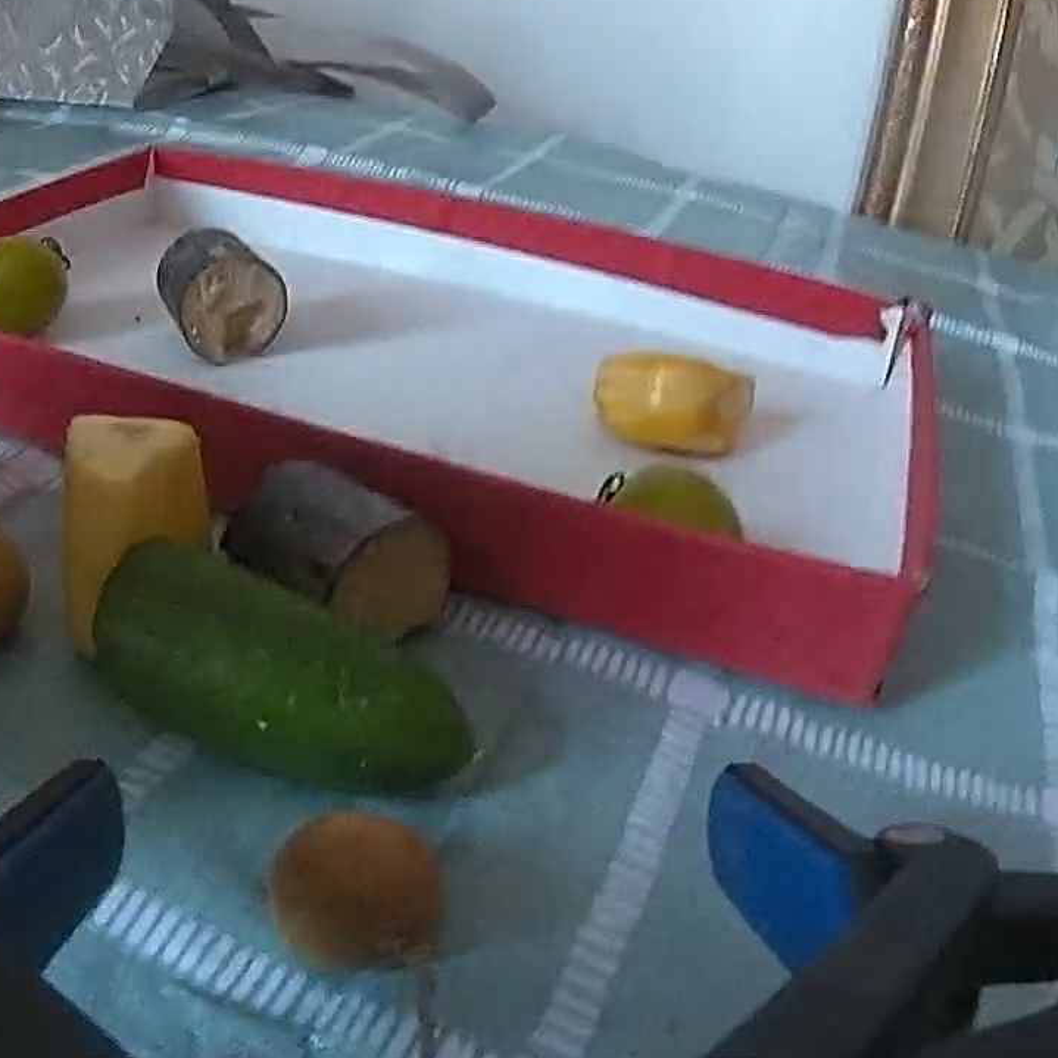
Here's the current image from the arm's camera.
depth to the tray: 14.6 inches.
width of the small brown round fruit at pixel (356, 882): 1.1 inches.
